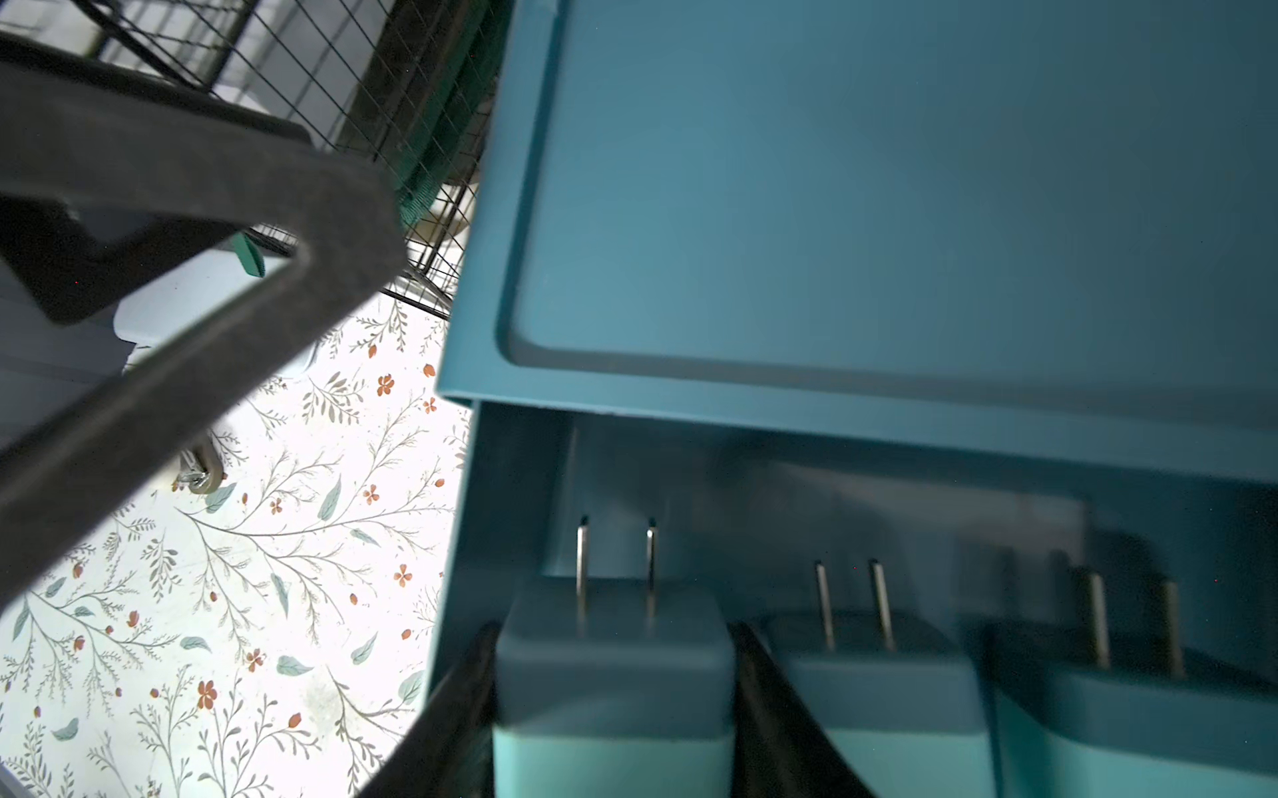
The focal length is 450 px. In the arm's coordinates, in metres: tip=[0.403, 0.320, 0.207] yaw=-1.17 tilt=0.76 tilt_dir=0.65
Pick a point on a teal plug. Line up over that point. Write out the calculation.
Teal plug: pixel (612, 677)
Going straight down, the gripper lands at: (625, 647)
Offset right in the picture ≈ 0.004 m
Offset up in the picture ≈ 0.002 m
Picture right, in the arm's axes = (cos(yaw), sin(yaw)) = (cos(-1.17), sin(-1.17)) = (0.390, -0.921)
Picture up, in the arm's axes = (-sin(yaw), cos(yaw)) = (0.921, 0.390)
Move = offset right * picture right + offset up * picture up = 0.004 * (0.390, -0.921) + 0.002 * (0.921, 0.390) = (0.003, -0.003) m
Goal = tip + move = (0.403, 0.320) + (0.003, -0.003) = (0.406, 0.317) m
Distance to move = sqrt(0.003^2 + (-0.003)^2) = 0.004 m
Lined up to begin with (within 0.02 m)? 0.004 < 0.02, so yes
